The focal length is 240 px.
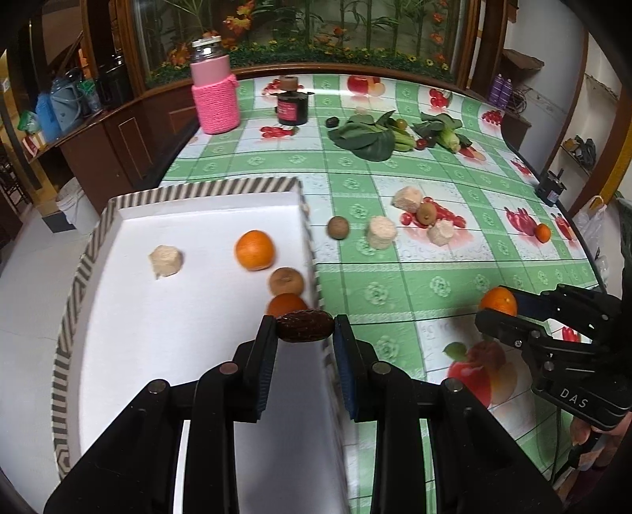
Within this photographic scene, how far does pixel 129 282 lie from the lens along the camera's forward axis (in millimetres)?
193

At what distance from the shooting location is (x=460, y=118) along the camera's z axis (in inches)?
17.92

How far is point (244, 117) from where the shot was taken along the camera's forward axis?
0.43 meters

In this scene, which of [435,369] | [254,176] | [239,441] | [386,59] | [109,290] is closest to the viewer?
[239,441]

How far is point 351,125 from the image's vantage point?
0.33 metres

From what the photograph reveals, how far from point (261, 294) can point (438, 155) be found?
379mm

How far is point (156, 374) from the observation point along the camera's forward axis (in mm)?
150

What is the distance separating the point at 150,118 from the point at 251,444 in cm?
147.1

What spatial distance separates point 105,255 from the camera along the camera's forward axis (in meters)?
0.20

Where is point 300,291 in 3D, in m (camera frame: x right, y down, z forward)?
(-0.003, 0.024, 0.180)

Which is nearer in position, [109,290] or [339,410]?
[339,410]

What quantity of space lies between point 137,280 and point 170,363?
0.300 ft

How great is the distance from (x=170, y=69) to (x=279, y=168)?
1.18 metres

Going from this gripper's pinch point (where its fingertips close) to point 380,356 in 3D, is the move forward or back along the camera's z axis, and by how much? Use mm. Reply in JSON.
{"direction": "forward", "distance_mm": 39}

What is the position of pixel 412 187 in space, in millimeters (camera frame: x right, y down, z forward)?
(122, -81, 249)

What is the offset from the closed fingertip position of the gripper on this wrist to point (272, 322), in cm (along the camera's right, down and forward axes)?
(-1.5, -0.5, -1.9)

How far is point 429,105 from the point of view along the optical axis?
453 mm

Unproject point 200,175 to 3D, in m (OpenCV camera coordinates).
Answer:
(-0.145, -0.118, 0.306)

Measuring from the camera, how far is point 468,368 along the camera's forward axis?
156 millimetres

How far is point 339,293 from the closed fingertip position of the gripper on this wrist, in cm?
7.9

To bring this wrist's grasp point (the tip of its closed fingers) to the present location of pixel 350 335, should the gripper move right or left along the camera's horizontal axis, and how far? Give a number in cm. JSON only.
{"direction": "right", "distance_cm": 2.0}

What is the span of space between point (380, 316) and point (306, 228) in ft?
0.33

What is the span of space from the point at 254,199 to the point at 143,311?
6.15 inches

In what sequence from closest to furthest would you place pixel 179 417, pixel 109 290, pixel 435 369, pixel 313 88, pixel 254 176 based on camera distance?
pixel 179 417, pixel 435 369, pixel 109 290, pixel 254 176, pixel 313 88

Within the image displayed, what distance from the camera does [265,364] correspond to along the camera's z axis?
86 millimetres

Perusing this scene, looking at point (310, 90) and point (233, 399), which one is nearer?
point (233, 399)

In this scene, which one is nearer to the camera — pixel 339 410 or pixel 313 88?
pixel 339 410
